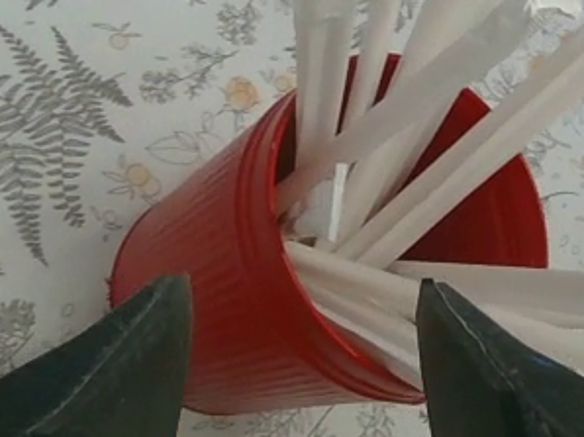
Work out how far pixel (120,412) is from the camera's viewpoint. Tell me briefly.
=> Judging by eye, pixel (120,412) is 98 millimeters from the camera.
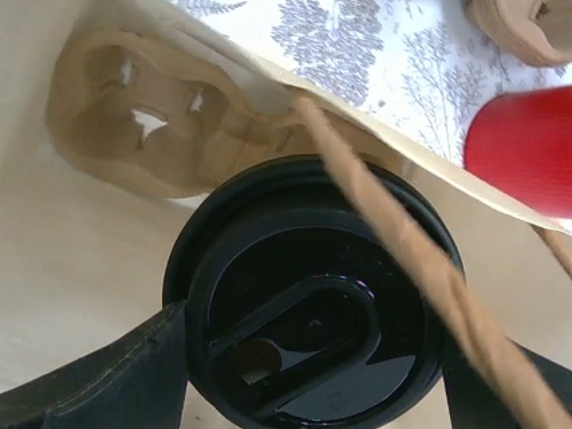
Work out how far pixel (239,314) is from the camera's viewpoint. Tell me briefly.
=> Judging by eye, pixel (239,314) is 143 millimeters from the camera.
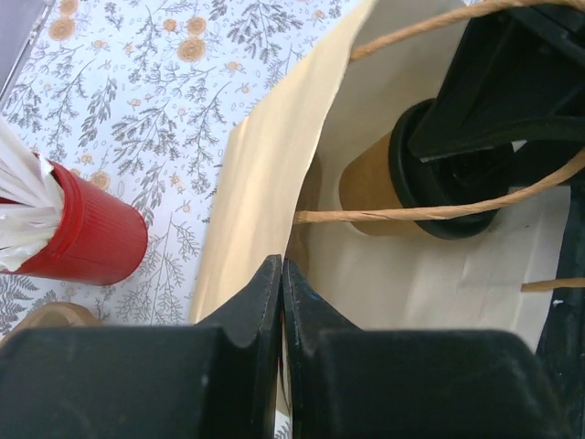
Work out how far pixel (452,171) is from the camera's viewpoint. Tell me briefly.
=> Judging by eye, pixel (452,171) is 205 millimeters from the camera.
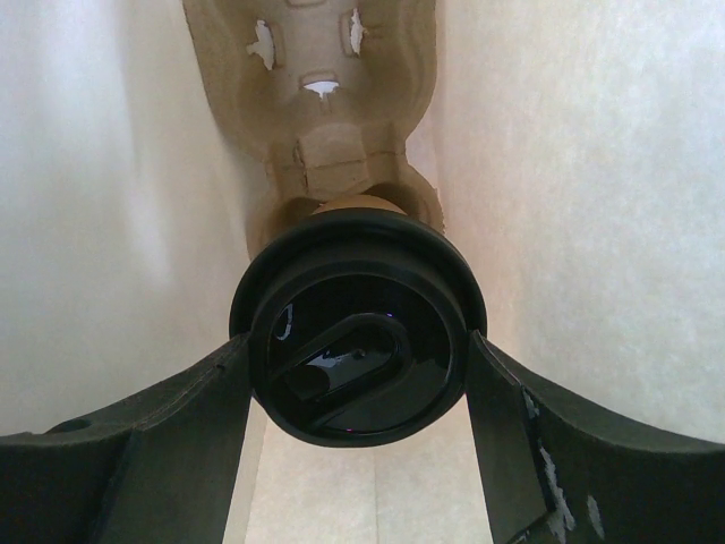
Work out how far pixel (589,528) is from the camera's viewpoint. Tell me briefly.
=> Judging by eye, pixel (589,528) is 62 millimeters from the camera.
